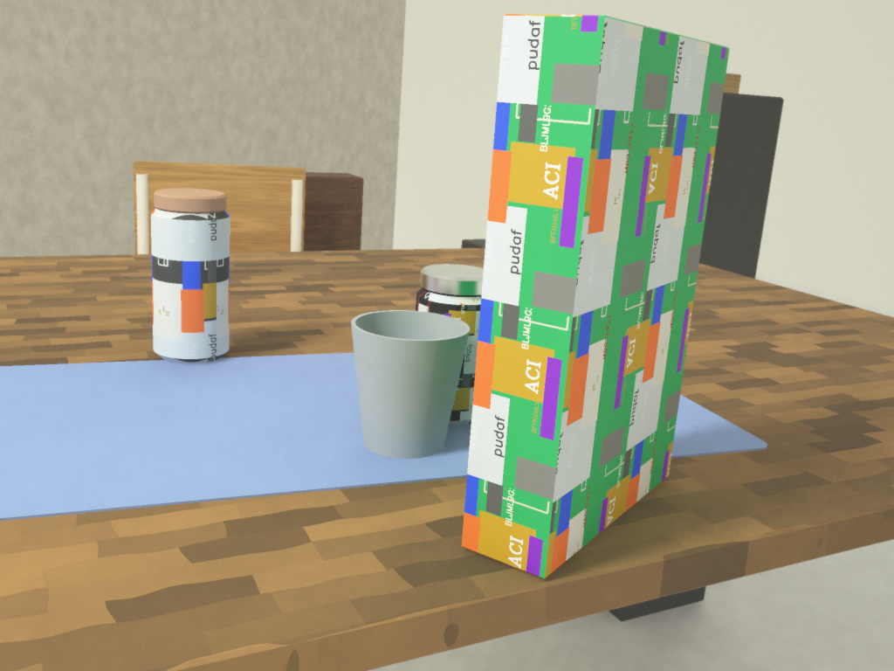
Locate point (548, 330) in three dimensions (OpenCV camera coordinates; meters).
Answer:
(0.052, -0.002, 0.462)

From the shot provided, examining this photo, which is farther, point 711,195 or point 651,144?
point 711,195

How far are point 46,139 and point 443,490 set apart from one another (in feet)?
10.730

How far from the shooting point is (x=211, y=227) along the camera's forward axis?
2.588 feet

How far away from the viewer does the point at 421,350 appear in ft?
1.994

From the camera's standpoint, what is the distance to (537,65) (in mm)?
439

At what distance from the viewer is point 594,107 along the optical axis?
1.399ft

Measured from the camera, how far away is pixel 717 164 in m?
1.704

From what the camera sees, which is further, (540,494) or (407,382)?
(407,382)

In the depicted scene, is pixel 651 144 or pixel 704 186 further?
pixel 704 186

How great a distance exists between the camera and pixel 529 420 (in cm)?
47.9

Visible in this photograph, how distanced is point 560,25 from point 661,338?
0.724 ft

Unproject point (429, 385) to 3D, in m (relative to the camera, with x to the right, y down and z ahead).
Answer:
(-0.012, 0.035, 0.621)

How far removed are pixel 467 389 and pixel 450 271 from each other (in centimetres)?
9.3

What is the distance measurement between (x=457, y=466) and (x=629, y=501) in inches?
4.82

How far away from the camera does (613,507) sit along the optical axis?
55.9 centimetres

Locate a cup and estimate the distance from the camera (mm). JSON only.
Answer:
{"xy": [407, 379], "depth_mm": 615}

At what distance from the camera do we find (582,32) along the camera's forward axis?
0.423 m
